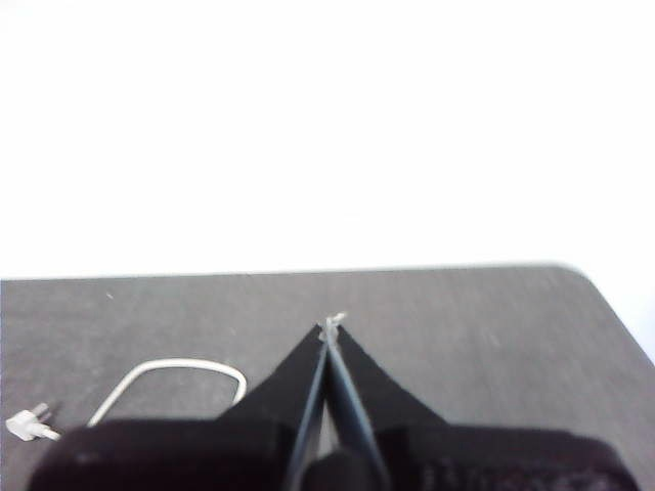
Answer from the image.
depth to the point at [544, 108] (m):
0.642
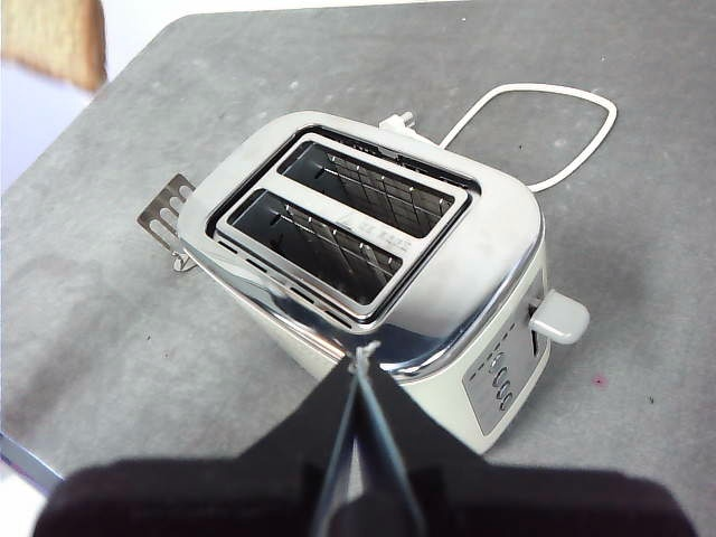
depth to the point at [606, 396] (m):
0.392
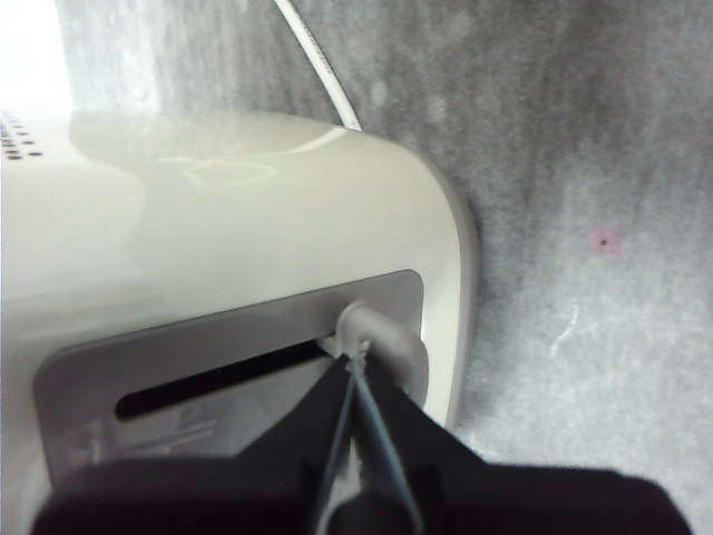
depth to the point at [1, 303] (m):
0.101
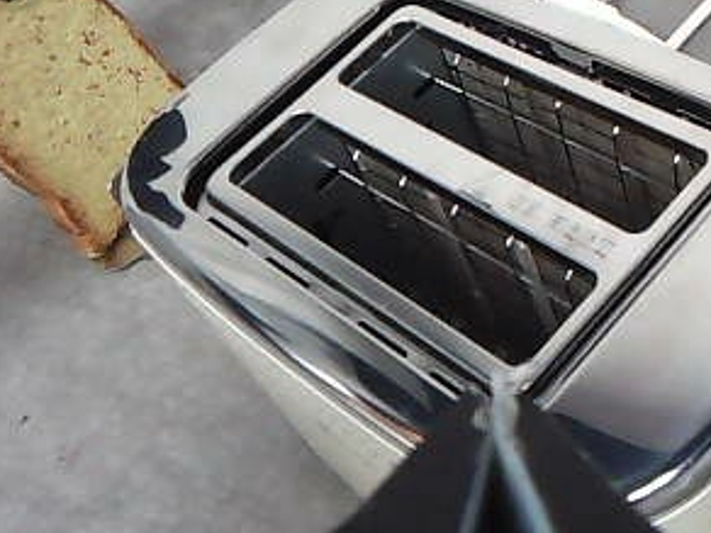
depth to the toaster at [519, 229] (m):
0.319
